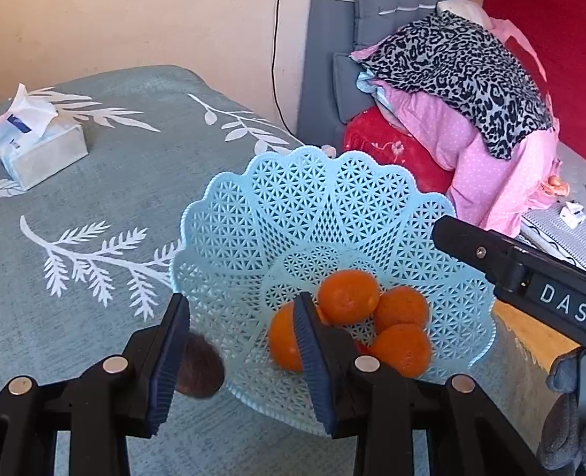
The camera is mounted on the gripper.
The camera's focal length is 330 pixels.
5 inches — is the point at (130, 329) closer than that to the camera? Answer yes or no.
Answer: no
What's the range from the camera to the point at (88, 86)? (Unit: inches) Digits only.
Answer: 15.9
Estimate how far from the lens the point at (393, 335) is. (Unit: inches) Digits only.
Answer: 7.0
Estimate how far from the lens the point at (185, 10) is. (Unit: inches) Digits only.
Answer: 36.8
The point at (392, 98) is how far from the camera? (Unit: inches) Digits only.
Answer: 49.5
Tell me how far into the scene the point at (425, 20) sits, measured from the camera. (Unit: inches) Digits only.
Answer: 50.3
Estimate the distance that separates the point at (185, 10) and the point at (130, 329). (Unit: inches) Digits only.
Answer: 46.5
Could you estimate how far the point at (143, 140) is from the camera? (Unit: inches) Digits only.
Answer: 13.5
